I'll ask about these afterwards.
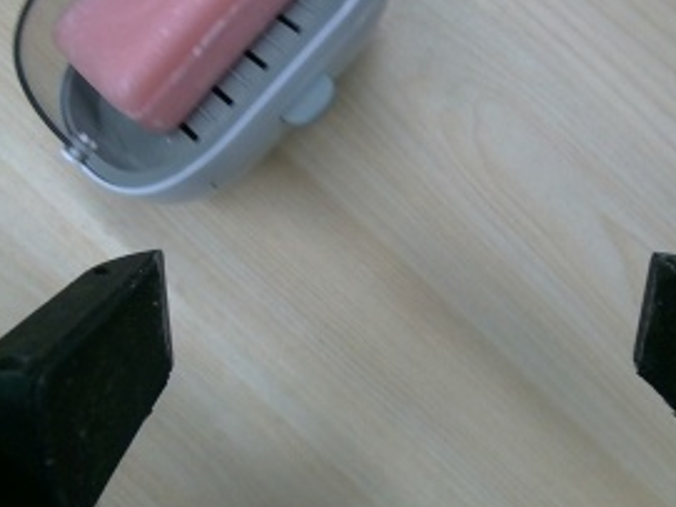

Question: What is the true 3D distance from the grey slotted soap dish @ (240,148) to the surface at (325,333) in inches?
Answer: approx. 3.6 inches

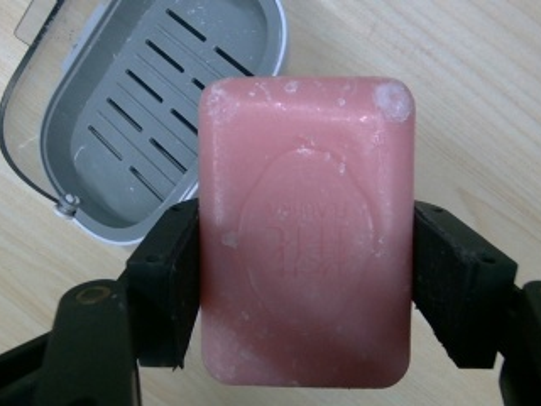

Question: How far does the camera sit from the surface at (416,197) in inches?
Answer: approx. 7.9 inches

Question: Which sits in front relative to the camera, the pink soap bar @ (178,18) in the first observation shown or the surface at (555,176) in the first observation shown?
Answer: the pink soap bar @ (178,18) in the first observation shown

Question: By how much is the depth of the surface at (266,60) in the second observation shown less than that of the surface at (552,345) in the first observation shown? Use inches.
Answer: 3.4 inches

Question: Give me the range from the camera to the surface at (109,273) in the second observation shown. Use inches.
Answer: approx. 8.7 inches

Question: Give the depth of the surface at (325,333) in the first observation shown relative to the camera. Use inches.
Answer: approx. 8.9 inches

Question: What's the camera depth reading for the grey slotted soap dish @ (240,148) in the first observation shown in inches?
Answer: approx. 6.6 inches

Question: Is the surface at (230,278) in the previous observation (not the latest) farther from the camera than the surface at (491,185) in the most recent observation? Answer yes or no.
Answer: yes

